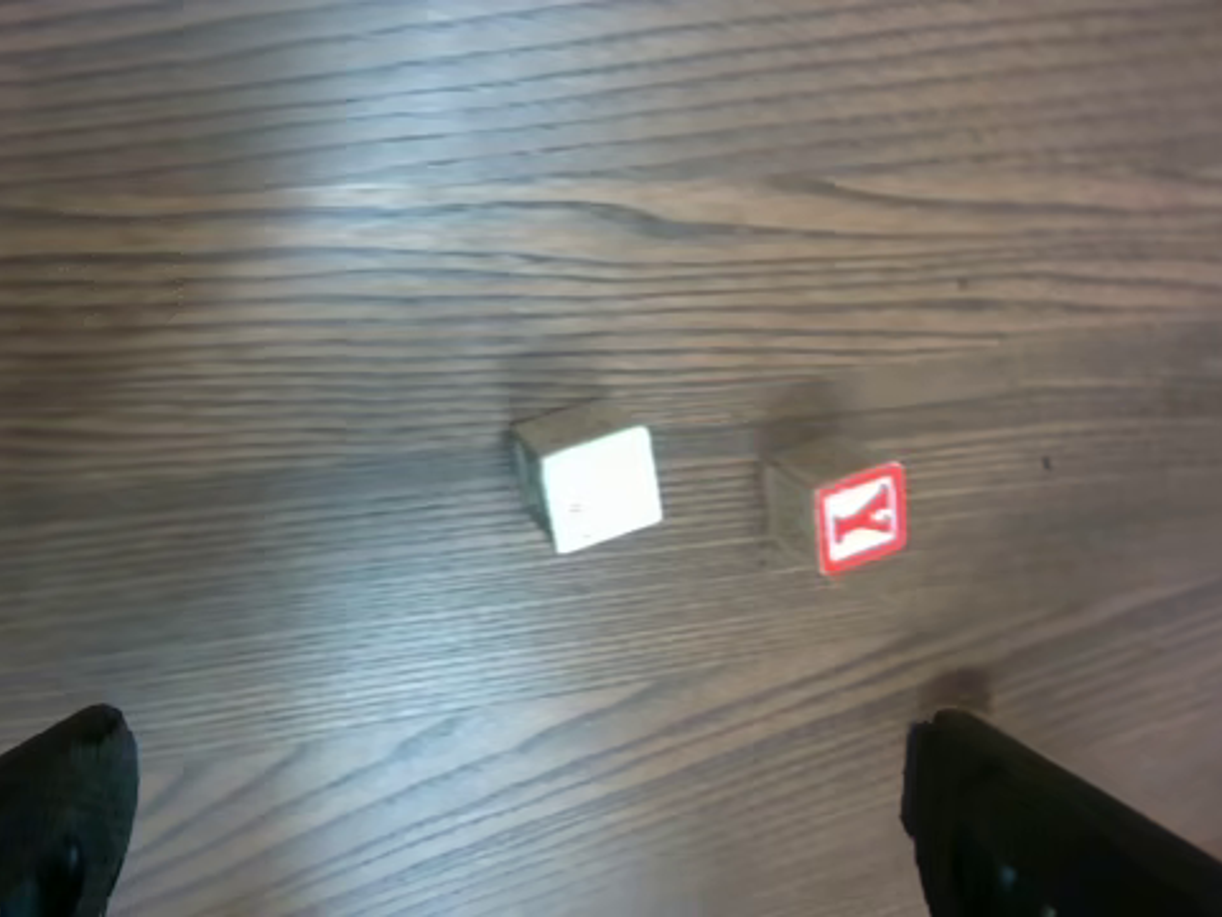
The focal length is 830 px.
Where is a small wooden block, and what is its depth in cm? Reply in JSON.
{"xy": [833, 492], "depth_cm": 24.0}
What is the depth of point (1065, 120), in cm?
25.8
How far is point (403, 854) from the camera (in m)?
0.281
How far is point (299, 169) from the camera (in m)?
0.205
